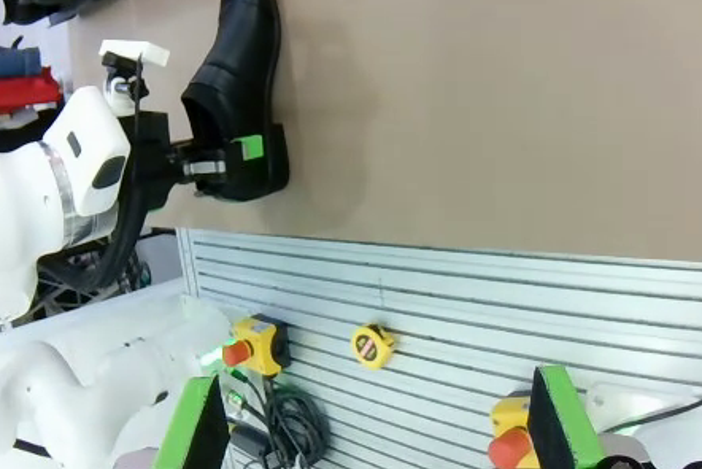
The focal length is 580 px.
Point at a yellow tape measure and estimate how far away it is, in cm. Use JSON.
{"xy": [370, 342], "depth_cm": 77.8}
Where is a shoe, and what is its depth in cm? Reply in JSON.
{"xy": [229, 96], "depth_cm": 55.2}
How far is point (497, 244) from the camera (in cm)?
47.5
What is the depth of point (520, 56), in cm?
42.5
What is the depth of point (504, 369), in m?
0.663
